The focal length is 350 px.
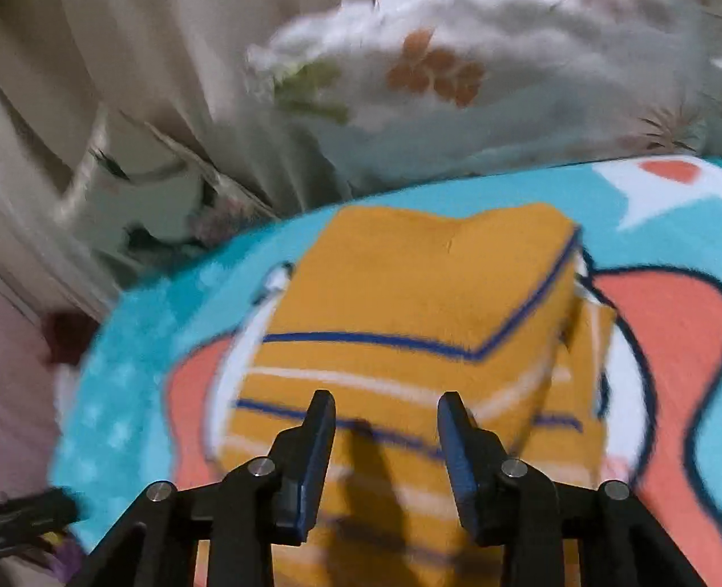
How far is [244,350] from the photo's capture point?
12.95 inches

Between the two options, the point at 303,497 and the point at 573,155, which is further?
the point at 573,155

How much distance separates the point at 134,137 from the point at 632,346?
0.516 meters

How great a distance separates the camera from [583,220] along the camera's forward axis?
0.235m

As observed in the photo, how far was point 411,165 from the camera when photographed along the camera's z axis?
34.8cm

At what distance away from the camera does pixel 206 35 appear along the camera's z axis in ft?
0.988

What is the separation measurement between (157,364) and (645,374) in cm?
50.8

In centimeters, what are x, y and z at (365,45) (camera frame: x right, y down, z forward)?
(0.0, -21.1, 24.6)

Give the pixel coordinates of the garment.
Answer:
[420, 327]

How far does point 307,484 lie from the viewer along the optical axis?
74mm

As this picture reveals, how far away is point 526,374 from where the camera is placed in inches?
5.62

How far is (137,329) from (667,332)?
675 millimetres

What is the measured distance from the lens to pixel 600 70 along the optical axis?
193 millimetres

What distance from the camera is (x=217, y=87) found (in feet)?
1.180

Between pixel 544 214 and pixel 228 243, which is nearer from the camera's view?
pixel 544 214

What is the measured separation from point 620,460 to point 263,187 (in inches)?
20.63

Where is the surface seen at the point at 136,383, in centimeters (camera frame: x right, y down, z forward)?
(-31.8, 12.1, 40.9)

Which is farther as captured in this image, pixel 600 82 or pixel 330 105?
pixel 330 105
